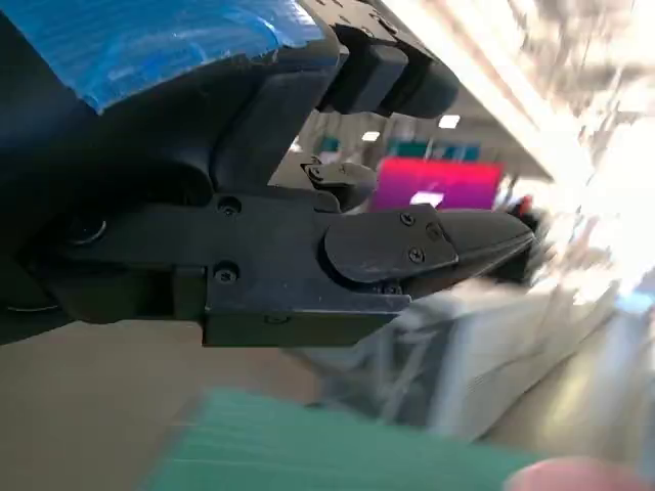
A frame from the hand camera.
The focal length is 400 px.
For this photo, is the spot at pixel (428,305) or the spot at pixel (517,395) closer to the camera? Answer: the spot at pixel (428,305)
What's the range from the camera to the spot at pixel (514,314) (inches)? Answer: 70.8 in
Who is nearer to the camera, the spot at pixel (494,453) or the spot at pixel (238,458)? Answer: the spot at pixel (238,458)
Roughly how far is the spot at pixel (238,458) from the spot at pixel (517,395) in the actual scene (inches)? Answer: 87.5 in
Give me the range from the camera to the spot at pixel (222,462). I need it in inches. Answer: 13.6 in
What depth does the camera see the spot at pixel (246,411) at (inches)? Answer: 17.2 in
